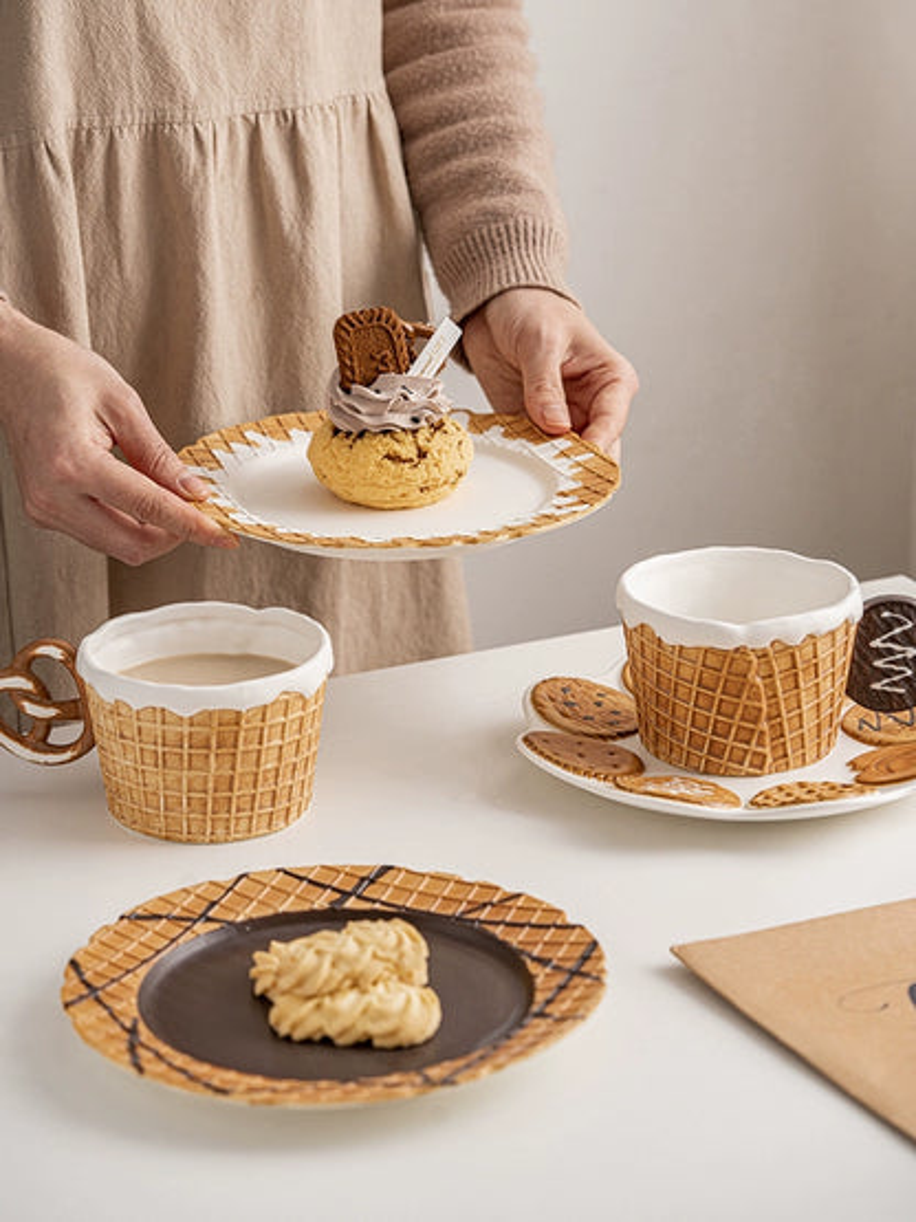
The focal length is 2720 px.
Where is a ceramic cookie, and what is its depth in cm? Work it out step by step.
Location: (681, 789)
Edges: (615, 780), (740, 800)
Span in pixels = √((740 - 615)² + (800 - 780)²) = 127 px
Actual span ≈ 5.2 cm
Distance = focal length × actual span / span in pixels = 2720 × 5.2 / 127 = 111.4 cm
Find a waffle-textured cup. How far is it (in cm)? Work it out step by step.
Location: (208, 725)
Edges: (95, 736), (320, 707)
Span in pixels = √((320 - 95)² + (736 - 707)²) = 227 px
Actual span ≈ 9.2 cm
Distance = focal length × actual span / span in pixels = 2720 × 9.2 / 227 = 110.2 cm
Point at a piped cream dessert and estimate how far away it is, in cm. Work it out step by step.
Location: (386, 421)
Edges: (360, 311), (408, 507)
Span in pixels = √((408 - 360)² + (507 - 311)²) = 202 px
Actual span ≈ 9.3 cm
Distance = focal length × actual span / span in pixels = 2720 × 9.3 / 202 = 125.2 cm
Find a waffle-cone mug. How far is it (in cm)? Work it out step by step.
Location: (738, 657)
Edges: (617, 608), (844, 692)
Span in pixels = √((844 - 617)² + (692 - 608)²) = 242 px
Actual span ≈ 10.0 cm
Distance = focal length × actual span / span in pixels = 2720 × 10.0 / 242 = 112.4 cm
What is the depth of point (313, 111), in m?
1.442
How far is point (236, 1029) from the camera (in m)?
0.951
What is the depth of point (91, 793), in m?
1.156
